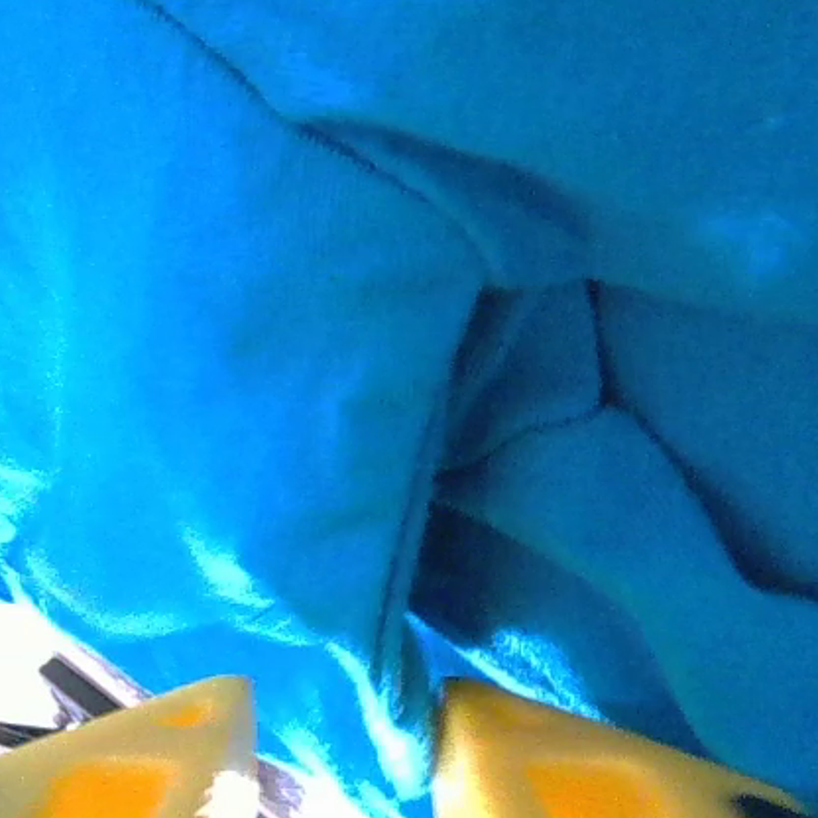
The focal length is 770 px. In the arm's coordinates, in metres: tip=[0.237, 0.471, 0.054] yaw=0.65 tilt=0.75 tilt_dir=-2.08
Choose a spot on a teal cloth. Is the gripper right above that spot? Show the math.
Teal cloth: pixel (201, 352)
Going straight down, the gripper lands at: (364, 697)
Offset right in the image: about -0.030 m
Offset up in the image: about 0.034 m
Image right, in the arm's axes = (cos(yaw), sin(yaw)) = (cos(0.65), sin(0.65)) = (0.796, 0.605)
Image up, in the arm's axes = (-sin(yaw), cos(yaw)) = (-0.605, 0.796)
Move = offset right * image right + offset up * image up = -0.030 * (0.796, 0.605) + 0.034 * (-0.605, 0.796) = (-0.044, 0.009) m
Target = tip + move = (0.237, 0.471) + (-0.044, 0.009) = (0.193, 0.480) m
Length of the move = sqrt((-0.044)^2 + 0.009^2) = 0.045 m
Lined up (within 0.02 m)? 0.045 >= 0.02, so no
